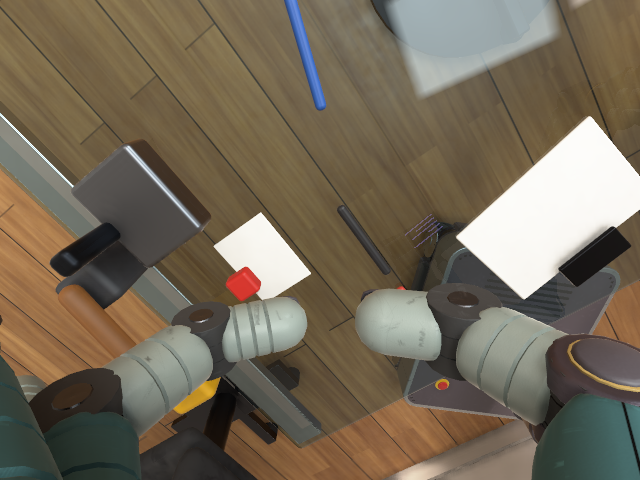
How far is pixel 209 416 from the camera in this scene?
145.5 centimetres

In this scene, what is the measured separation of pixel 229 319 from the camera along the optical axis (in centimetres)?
16.1

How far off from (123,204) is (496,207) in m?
0.480

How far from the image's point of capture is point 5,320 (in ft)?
4.889

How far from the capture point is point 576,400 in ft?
0.342

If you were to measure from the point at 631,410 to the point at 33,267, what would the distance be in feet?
5.759

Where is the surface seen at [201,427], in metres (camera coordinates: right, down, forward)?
(-0.534, 0.844, 1.633)

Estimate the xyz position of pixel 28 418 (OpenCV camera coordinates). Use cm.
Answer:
(-6.1, 3.7, 7.5)

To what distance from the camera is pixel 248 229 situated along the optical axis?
51.7cm

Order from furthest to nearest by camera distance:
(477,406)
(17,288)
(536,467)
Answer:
(17,288) → (477,406) → (536,467)

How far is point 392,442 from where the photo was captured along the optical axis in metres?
1.769

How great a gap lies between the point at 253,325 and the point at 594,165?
0.520 m

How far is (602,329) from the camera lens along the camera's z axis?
4.920ft

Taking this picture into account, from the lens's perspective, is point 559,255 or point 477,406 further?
point 477,406

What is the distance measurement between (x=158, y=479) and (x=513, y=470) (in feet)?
4.716

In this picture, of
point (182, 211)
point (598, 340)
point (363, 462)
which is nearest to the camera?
point (598, 340)

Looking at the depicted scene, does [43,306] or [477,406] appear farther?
[43,306]

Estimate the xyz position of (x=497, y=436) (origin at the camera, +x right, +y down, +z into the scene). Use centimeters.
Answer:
(83.1, 92.0, 169.8)

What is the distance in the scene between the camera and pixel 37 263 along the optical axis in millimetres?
1386

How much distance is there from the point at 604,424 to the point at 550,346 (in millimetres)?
33

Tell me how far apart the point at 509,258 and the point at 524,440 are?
1.546 m

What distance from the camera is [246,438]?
69.31 inches

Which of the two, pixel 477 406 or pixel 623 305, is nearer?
pixel 477 406
